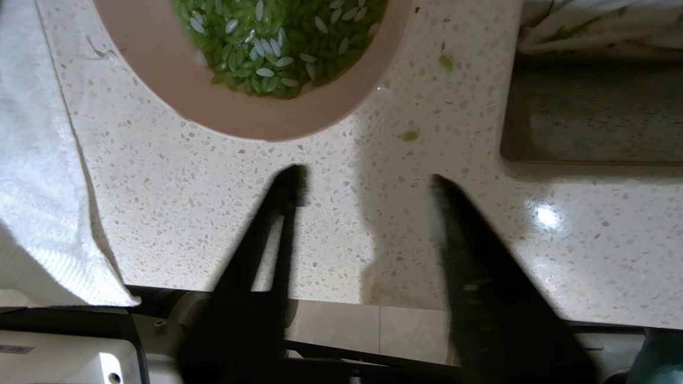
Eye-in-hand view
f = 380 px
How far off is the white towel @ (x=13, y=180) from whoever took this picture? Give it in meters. 0.263 m
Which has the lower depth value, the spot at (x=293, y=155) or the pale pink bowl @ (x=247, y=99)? The pale pink bowl @ (x=247, y=99)
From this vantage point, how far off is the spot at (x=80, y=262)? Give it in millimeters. 295 mm
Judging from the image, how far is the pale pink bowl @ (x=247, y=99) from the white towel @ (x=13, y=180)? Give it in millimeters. 210 mm
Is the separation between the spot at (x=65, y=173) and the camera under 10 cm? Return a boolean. False
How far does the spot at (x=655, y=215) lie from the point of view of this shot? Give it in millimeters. 209 mm
